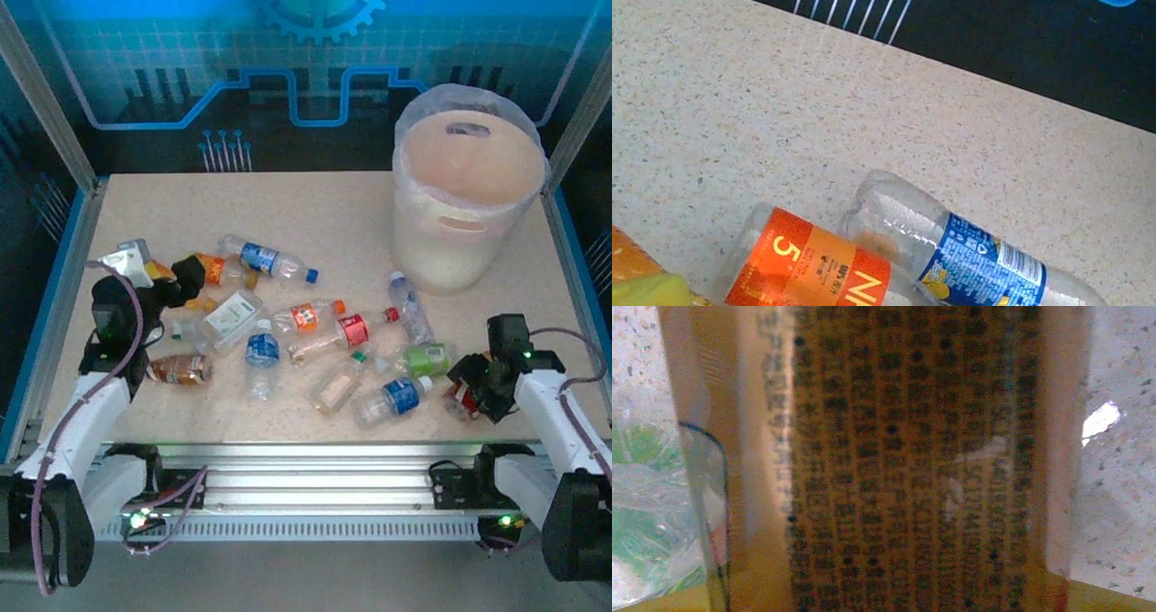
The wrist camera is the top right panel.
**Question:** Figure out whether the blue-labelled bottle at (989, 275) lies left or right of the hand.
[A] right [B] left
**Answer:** [A] right

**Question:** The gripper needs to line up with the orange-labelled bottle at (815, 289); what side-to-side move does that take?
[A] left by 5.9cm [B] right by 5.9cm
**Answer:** [A] left by 5.9cm

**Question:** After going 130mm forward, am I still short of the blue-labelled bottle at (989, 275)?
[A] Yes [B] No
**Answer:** [A] Yes

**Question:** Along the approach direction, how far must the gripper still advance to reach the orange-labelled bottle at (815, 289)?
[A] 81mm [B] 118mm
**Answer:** [B] 118mm

